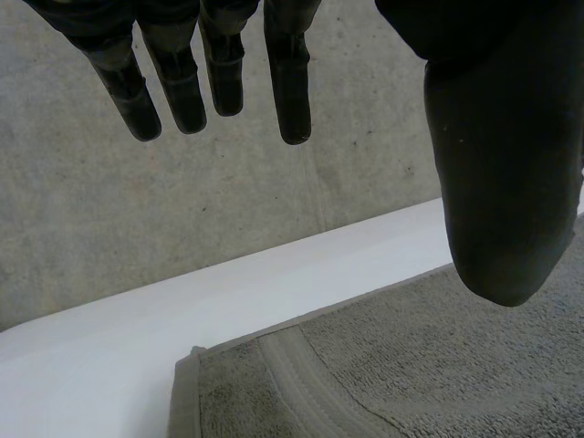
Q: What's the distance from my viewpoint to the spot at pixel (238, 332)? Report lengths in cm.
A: about 34.0cm
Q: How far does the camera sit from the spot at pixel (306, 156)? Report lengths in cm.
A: about 66.6cm
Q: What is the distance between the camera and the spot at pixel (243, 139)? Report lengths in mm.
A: about 624mm
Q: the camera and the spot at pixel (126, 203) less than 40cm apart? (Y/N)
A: N
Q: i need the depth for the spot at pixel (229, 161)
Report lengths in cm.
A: about 62.1cm
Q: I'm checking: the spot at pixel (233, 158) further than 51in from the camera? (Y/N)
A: N
